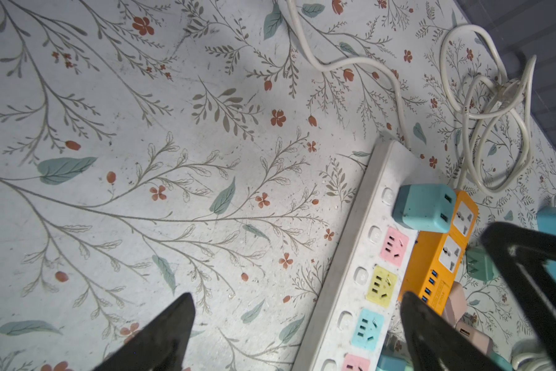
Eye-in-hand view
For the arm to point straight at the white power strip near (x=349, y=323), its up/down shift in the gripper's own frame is one hundred seventeen millimetres down.
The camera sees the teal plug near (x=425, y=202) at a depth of one hundred ninety-eight millimetres.
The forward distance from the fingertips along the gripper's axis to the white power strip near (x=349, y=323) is sixty-two millimetres.
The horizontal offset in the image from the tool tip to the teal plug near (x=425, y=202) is one hundred twenty-three millimetres to the right.
